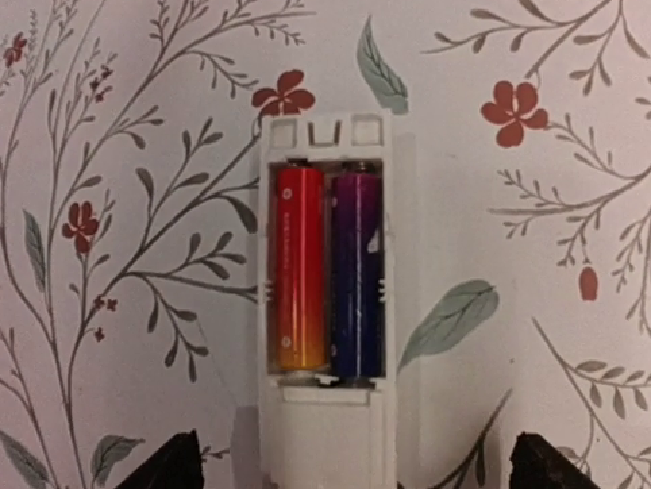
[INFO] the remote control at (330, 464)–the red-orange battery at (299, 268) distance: 0.04 m
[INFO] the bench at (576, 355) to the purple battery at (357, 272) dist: 0.06 m
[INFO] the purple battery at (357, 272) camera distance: 0.09 m
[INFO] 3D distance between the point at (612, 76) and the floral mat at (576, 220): 0.05 m
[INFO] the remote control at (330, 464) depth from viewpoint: 0.09 m
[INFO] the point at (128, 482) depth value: 0.07 m
